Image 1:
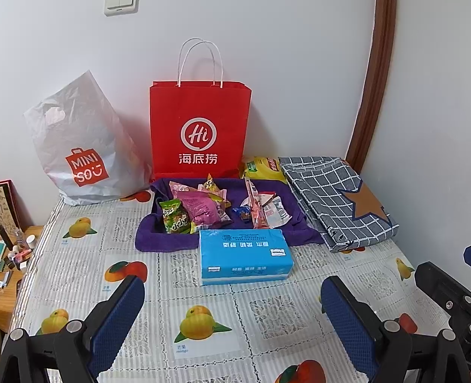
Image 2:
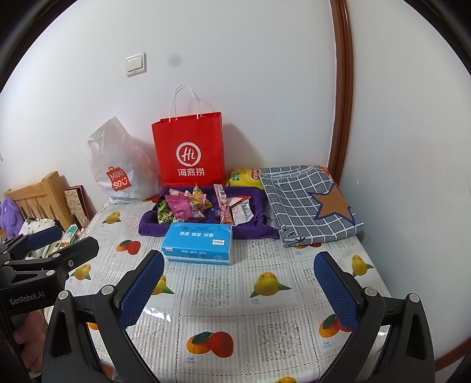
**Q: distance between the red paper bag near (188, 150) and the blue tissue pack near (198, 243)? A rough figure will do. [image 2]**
0.32 meters

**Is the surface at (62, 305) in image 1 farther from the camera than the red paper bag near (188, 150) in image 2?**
no

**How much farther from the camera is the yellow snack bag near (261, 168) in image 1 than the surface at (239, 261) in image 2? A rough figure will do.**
0.25 meters

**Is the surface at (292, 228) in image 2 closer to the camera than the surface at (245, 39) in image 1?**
yes

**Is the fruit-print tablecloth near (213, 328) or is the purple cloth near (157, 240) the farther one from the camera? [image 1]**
the purple cloth

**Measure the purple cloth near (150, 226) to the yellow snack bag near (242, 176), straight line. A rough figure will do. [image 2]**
0.36 meters

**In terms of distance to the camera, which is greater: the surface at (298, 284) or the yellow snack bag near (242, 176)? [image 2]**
the yellow snack bag near (242, 176)

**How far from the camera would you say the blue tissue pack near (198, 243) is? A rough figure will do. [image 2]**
0.38 meters

